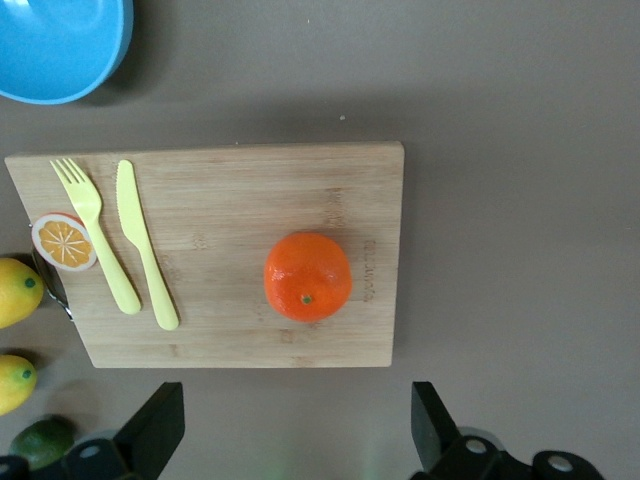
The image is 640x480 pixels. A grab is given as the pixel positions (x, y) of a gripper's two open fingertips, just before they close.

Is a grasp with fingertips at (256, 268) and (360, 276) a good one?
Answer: Yes

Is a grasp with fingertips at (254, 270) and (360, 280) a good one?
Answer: Yes

